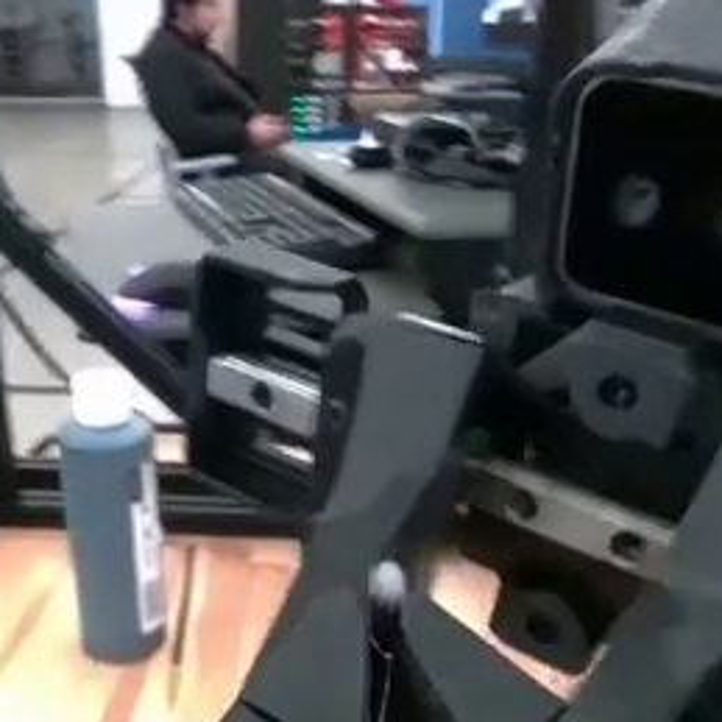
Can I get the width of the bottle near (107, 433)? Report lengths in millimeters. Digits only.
48
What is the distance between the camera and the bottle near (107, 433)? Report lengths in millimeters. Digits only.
457
